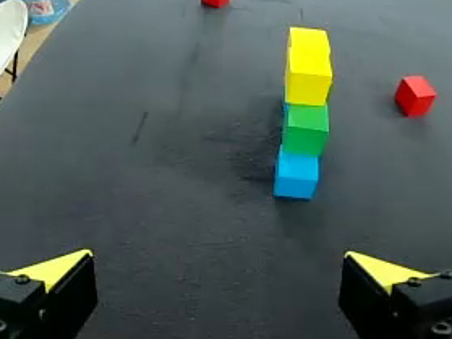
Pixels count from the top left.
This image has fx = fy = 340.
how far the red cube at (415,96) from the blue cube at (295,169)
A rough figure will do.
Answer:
That's roughly 6 in.
